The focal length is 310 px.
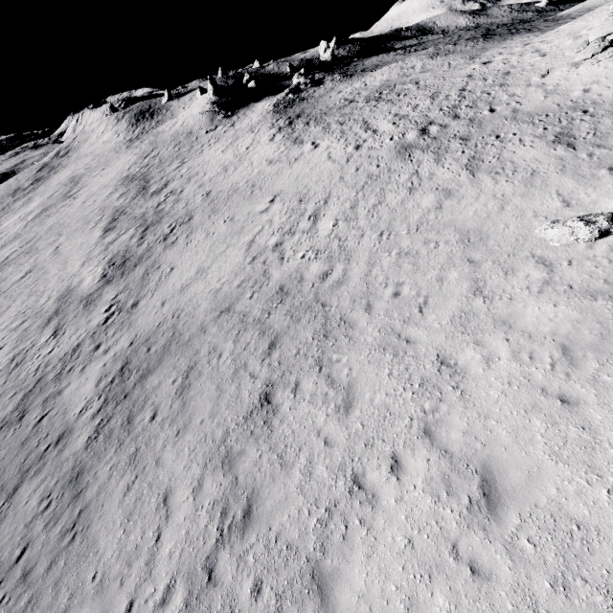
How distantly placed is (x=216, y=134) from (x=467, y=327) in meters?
43.5

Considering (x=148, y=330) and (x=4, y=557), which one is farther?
(x=148, y=330)

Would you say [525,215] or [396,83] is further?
[396,83]

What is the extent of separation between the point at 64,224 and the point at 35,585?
3725 cm

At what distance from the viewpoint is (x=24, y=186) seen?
62000 millimetres

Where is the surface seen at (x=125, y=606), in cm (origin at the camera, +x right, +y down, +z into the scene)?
(-440, 731, 746)

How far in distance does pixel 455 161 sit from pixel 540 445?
14.8 m

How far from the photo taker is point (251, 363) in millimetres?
12164

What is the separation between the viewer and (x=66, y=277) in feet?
78.4

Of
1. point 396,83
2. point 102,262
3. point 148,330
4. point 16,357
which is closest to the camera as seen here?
point 148,330

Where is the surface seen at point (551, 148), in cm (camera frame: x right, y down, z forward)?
(1108, -713, 1388)

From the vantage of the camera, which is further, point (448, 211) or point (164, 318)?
point (164, 318)

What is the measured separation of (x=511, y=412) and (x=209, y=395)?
9705mm

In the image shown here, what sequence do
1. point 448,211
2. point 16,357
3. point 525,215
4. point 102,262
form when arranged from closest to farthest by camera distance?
point 525,215, point 448,211, point 16,357, point 102,262

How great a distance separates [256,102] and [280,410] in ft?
167

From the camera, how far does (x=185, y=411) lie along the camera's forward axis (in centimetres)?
1145

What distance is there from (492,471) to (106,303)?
21.0 m

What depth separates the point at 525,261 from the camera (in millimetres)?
10516

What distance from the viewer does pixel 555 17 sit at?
3962 centimetres

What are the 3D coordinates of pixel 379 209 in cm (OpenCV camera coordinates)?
(389, -516, 1628)

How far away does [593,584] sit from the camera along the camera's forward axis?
5.04 metres

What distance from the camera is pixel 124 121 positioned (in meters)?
70.4

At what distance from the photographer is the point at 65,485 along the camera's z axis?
10.6 m
